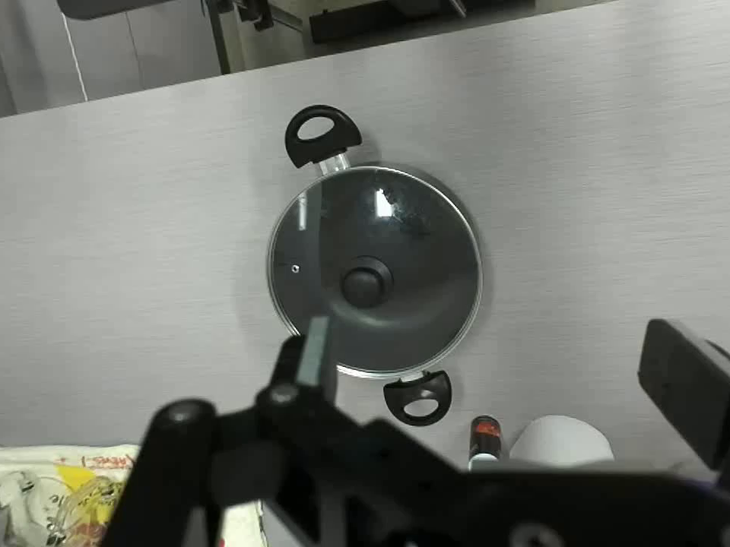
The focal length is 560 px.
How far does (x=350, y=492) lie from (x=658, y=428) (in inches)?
29.84

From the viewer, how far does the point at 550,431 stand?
71.1 centimetres

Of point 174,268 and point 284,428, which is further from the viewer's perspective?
point 174,268

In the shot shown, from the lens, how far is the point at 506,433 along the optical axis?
2.535ft

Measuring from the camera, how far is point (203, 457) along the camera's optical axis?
9.7 centimetres

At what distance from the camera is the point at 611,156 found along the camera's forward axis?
636 millimetres

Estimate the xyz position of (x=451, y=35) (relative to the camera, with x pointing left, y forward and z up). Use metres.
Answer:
(-0.099, 0.638, 0.274)

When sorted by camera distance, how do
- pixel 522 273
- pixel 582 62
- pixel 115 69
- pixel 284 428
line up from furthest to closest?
pixel 115 69
pixel 522 273
pixel 582 62
pixel 284 428

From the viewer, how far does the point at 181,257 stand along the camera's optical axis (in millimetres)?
813

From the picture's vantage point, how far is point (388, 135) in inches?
27.14

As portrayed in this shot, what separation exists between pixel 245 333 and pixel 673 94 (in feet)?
2.060

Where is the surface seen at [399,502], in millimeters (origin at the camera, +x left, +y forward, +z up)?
(-5, 81, -33)

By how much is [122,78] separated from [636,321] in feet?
3.298

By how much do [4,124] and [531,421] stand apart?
853mm

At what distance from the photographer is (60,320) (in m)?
0.901

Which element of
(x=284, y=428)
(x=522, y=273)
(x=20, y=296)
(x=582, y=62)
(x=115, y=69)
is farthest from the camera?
(x=115, y=69)

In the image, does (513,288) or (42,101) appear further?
(42,101)

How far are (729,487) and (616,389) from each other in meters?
0.700

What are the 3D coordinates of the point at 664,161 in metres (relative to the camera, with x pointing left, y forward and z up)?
(-0.340, 0.624, 0.128)

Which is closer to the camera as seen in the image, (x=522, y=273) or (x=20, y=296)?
(x=522, y=273)

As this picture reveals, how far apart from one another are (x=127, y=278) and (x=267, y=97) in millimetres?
353

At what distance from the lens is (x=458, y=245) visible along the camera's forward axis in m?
0.608

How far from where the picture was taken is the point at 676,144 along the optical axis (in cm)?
61.7
